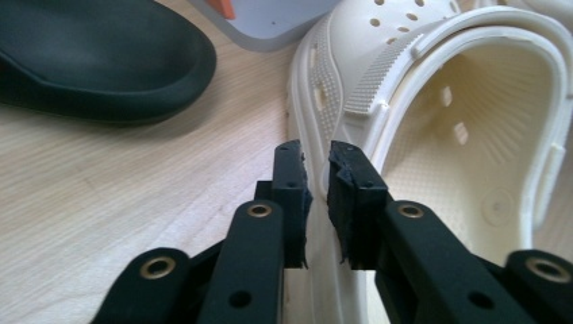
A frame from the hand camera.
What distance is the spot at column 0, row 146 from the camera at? 0.141 meters
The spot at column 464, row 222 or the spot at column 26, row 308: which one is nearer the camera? The spot at column 26, row 308
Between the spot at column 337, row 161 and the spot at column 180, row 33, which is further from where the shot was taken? The spot at column 180, row 33
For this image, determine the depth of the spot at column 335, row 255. 0.090 meters
